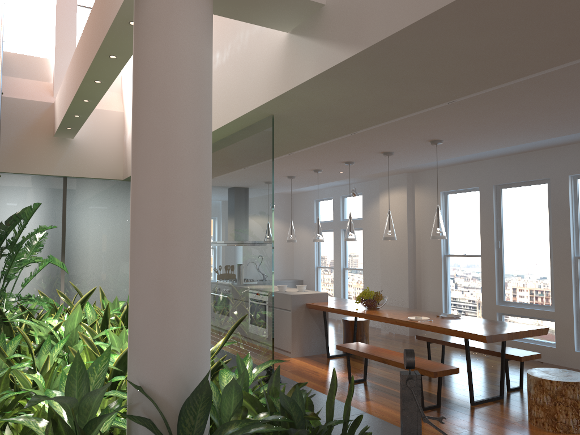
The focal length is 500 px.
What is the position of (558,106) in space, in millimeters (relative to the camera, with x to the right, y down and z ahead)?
(2047, -848, 3827)

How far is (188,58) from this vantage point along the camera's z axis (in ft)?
6.54

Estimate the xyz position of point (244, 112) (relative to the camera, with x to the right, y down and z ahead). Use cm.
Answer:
(-28, -64, 307)

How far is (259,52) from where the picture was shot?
291cm

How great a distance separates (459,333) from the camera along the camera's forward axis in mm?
4539

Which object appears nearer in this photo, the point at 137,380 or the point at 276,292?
the point at 137,380

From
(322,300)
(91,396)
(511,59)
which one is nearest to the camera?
(91,396)

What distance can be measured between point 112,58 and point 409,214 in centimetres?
608

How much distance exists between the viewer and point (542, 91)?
3.46 m

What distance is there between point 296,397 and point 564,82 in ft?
8.66

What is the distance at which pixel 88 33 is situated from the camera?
3.56 meters

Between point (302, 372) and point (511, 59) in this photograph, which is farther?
point (302, 372)

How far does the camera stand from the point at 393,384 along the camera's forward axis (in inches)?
210

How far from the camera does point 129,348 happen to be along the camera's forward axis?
77.3 inches

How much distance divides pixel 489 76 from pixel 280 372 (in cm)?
441

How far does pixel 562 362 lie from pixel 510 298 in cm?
103

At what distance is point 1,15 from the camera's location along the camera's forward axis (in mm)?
4476

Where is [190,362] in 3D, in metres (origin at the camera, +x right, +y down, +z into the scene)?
(-0.38, 0.56, 1.93)

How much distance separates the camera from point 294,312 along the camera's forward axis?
22.0ft

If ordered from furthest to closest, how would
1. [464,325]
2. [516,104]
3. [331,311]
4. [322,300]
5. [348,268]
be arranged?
[348,268], [322,300], [331,311], [464,325], [516,104]

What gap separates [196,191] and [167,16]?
2.28ft

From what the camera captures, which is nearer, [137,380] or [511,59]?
[137,380]

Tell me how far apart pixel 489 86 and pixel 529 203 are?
15.4ft
